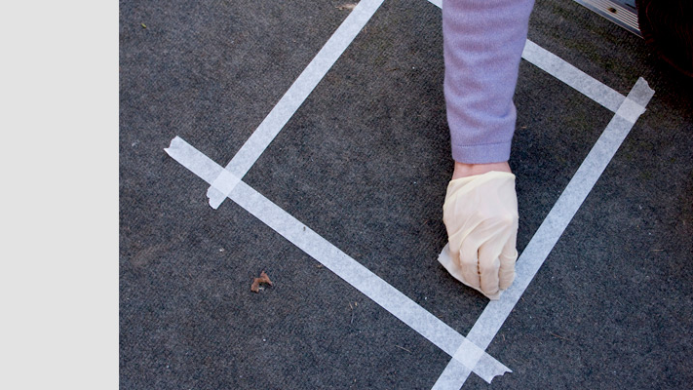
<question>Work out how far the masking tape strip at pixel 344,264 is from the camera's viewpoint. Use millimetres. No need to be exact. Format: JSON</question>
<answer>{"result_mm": 922}</answer>
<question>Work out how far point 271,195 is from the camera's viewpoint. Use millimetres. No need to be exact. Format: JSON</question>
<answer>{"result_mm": 937}</answer>
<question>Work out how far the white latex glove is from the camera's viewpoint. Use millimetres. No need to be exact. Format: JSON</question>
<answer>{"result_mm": 877}</answer>
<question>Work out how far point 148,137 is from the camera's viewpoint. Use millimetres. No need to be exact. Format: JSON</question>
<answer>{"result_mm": 953}</answer>
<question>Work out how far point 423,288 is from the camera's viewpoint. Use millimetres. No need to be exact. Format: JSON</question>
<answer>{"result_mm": 917}</answer>
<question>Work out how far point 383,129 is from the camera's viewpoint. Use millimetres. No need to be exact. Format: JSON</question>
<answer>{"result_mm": 953}</answer>
